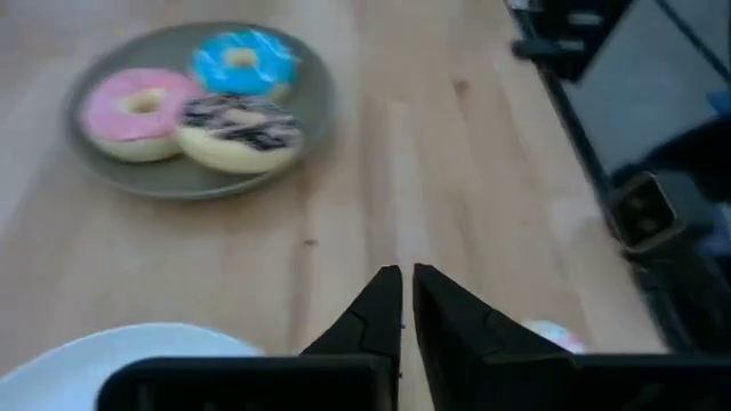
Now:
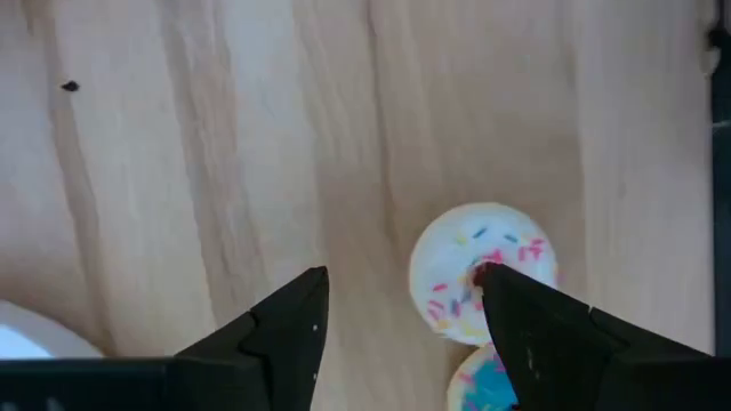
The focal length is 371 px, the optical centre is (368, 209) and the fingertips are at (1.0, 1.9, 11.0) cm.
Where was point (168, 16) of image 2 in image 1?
[366, 222]
